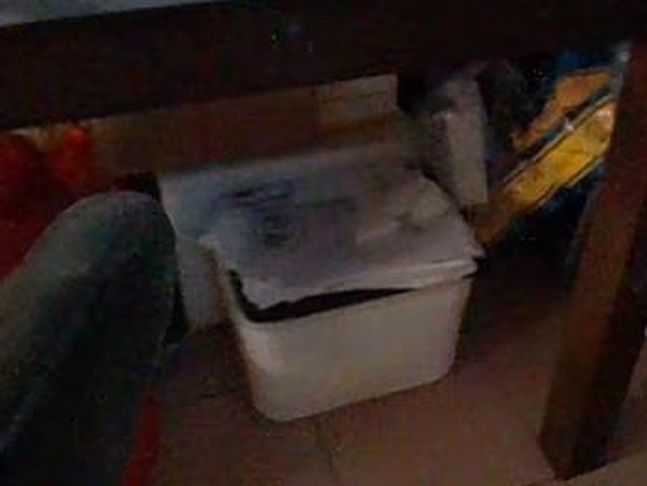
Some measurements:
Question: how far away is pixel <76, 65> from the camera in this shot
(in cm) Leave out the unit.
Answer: 42.9

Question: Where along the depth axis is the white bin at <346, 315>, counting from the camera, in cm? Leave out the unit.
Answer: 94.5

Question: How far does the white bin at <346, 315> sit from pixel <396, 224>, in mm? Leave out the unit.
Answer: 131

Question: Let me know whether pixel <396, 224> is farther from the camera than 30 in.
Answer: Yes

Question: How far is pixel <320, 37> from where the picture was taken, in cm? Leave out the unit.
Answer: 46.5

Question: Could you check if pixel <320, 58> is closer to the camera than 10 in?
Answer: No

